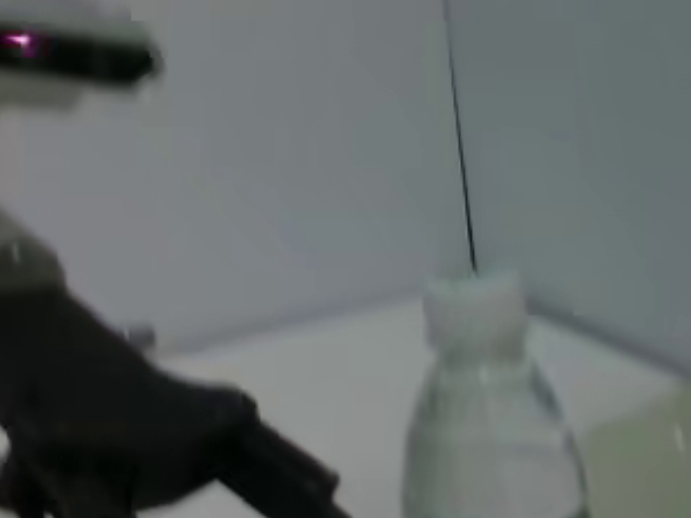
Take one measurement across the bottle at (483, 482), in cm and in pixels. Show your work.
Physical size ≈ 5.7 cm
Edge pixels: (402, 489), (584, 475)
Size in pixels = √((584 − 402)² + (489 − 475)²) = 183 px
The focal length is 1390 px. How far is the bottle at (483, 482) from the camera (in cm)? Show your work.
Depth = focal length × physical size ÷ size in pixels = 1390 × 5.7 ÷ 183 = 43.3 cm
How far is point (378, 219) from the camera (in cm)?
102.2
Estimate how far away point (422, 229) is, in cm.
103.9
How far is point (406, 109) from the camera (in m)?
1.015
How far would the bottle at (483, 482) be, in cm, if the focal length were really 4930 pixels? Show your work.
Depth = focal length × physical size ÷ size in pixels = 4930 × 5.7 ÷ 183 = 153.6 cm
